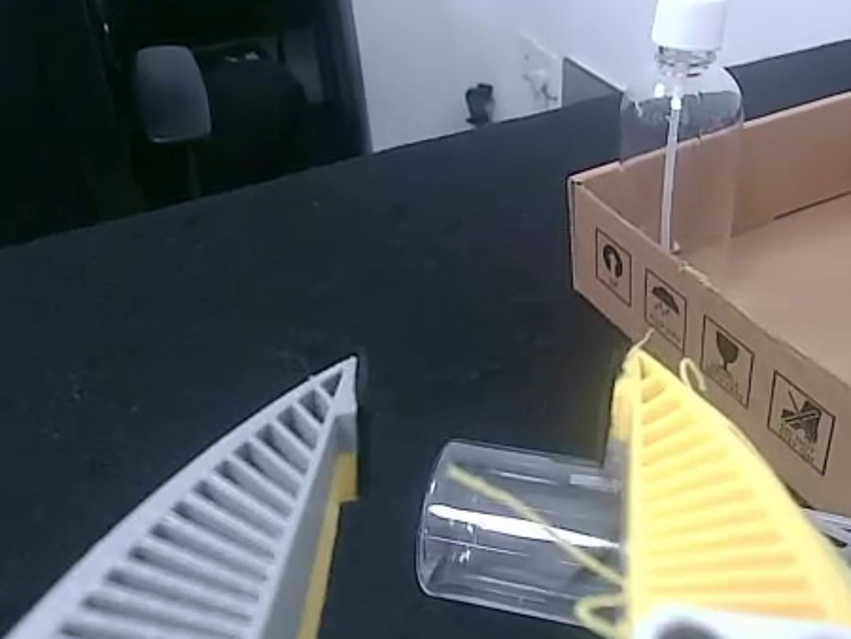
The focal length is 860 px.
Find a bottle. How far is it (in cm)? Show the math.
Position in the image: (681, 108)
Opposite edges: (629, 89), (740, 98)
Apparent size = √((740 − 629)² + (98 − 89)²) = 111 px
True size ≈ 4.0 cm
Depth = focal length × true size / apparent size = 860 × 4.0 / 111 = 31.0 cm
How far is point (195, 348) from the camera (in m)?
0.367
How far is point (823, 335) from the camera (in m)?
0.342
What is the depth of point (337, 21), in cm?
167.2
